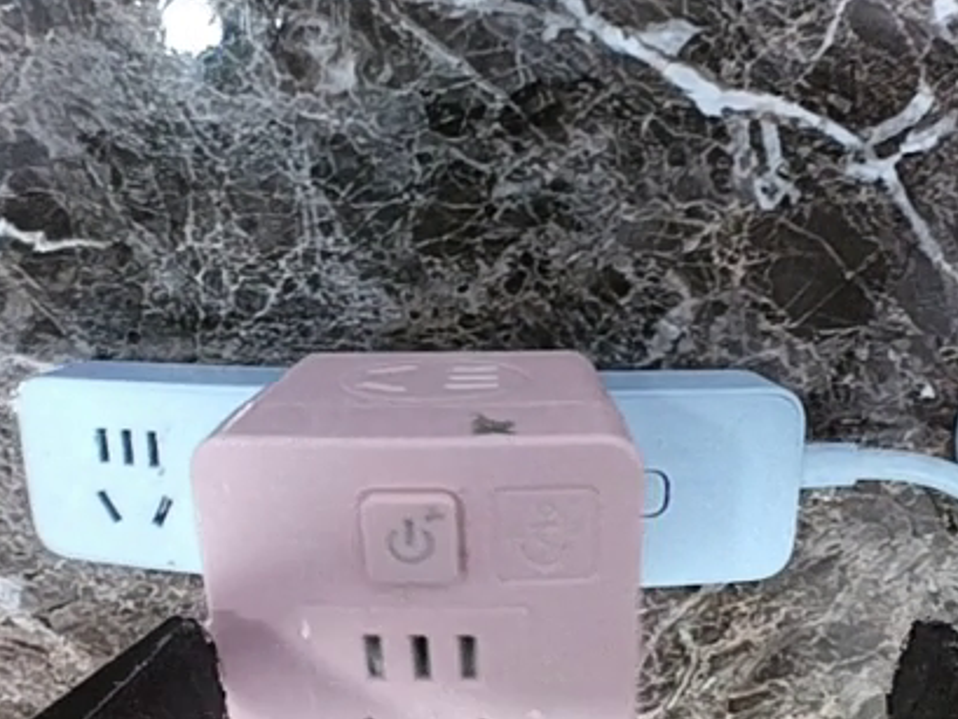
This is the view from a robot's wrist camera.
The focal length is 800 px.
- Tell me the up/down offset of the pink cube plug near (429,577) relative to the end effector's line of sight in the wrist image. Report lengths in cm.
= up: 1.1
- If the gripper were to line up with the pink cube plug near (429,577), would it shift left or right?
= left
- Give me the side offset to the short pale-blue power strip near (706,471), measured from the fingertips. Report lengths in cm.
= right: 3.0
